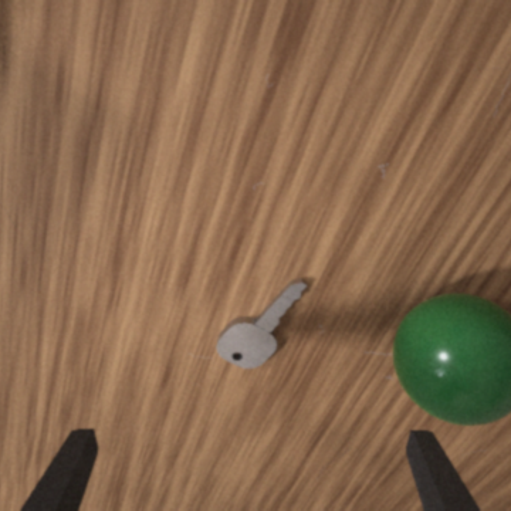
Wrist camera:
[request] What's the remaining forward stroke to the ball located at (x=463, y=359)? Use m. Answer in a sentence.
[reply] Looking down the gripper's axis, the fingertips are behind the ball located at (x=463, y=359) by 0.011 m.
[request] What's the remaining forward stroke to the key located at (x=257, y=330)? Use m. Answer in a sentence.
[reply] Looking down the gripper's axis, the fingertips are behind the key located at (x=257, y=330) by 0.041 m.
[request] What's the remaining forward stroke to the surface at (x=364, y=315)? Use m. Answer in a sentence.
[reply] Looking down the gripper's axis, the fingertips are behind the surface at (x=364, y=315) by 0.045 m.
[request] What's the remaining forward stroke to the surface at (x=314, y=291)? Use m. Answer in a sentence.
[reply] Looking down the gripper's axis, the fingertips are behind the surface at (x=314, y=291) by 0.044 m.
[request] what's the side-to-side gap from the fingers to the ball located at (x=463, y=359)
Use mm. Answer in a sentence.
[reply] The TCP must translate sideways to align with the ball located at (x=463, y=359), by 57 mm to the right.
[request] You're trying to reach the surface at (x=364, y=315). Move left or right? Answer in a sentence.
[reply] To grasp the surface at (x=364, y=315), the jaws have to slide right.
